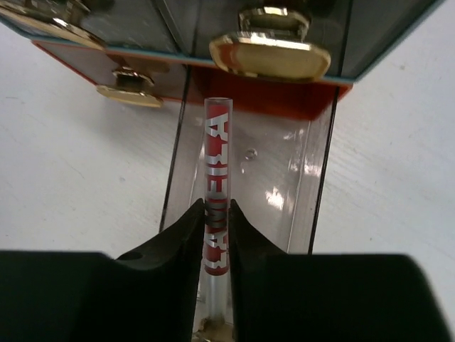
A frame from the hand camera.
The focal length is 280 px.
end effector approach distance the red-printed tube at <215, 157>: 9 millimetres
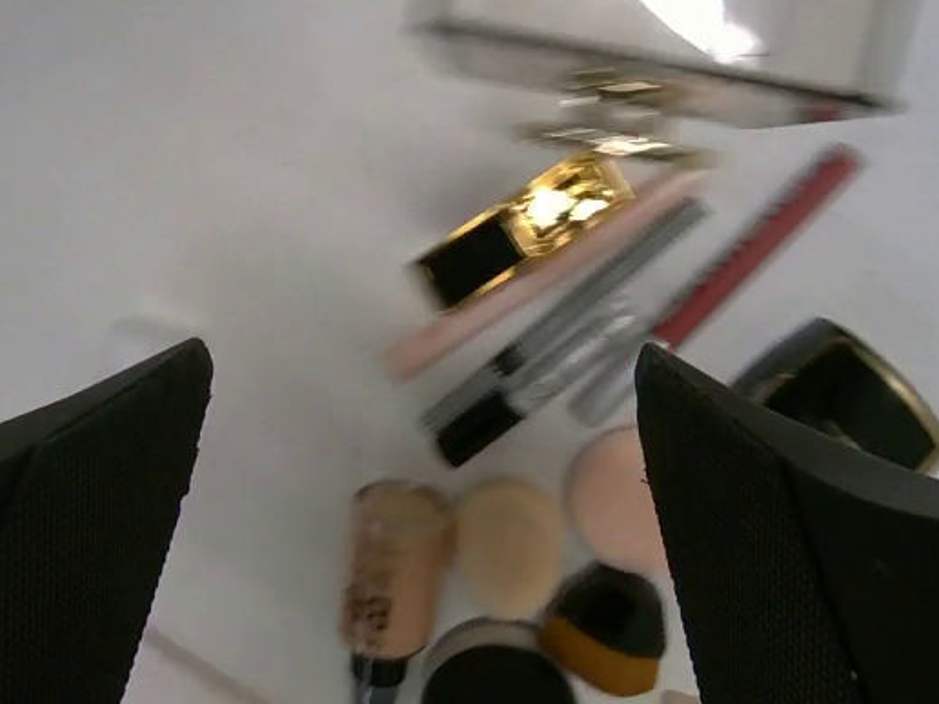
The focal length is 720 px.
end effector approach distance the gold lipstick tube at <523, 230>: 83 millimetres
